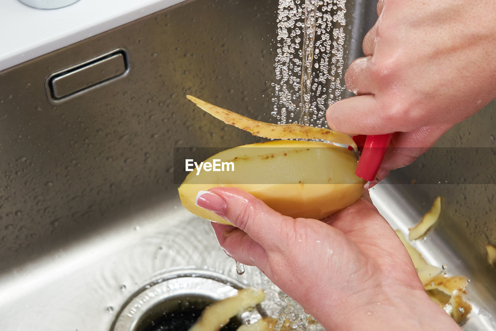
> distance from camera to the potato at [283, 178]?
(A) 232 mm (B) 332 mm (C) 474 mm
(C)
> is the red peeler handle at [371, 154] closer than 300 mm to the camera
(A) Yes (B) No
(B)
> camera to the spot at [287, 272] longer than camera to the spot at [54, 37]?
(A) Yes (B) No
(B)
